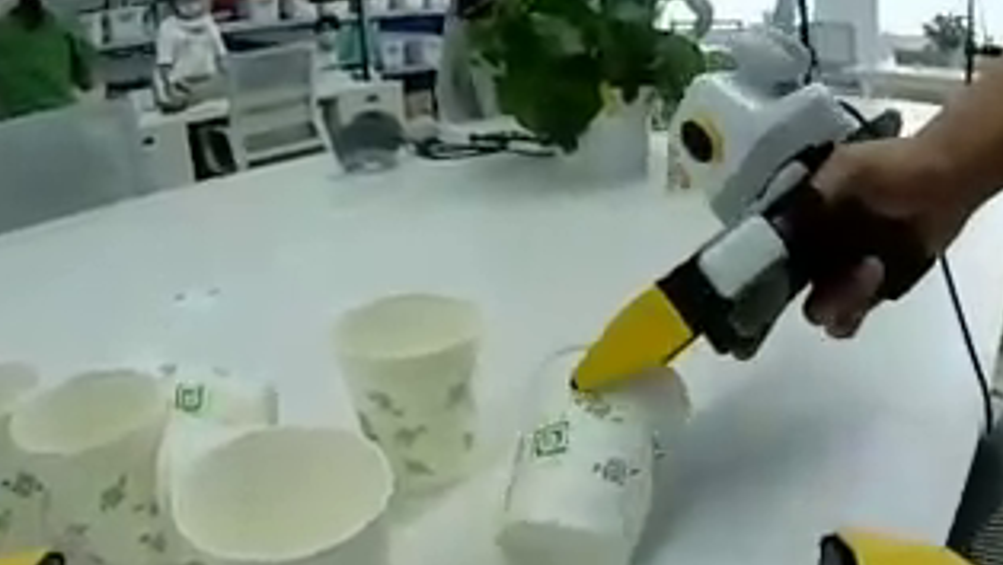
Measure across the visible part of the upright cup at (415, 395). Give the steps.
Real span ≈ 5.8 cm
Endpoints: (349, 395), (474, 395)
Apparent span = 474 - 349 = 125 px
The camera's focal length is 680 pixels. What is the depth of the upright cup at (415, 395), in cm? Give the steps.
Depth = focal length × real span / apparent span = 680 × 5.8 / 125 = 31.6 cm
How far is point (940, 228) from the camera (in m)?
0.27
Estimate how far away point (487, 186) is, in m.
0.96
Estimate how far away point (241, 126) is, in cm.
299.7
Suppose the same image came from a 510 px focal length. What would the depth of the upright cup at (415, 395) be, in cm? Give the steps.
Depth = focal length × real span / apparent span = 510 × 5.8 / 125 = 23.7 cm
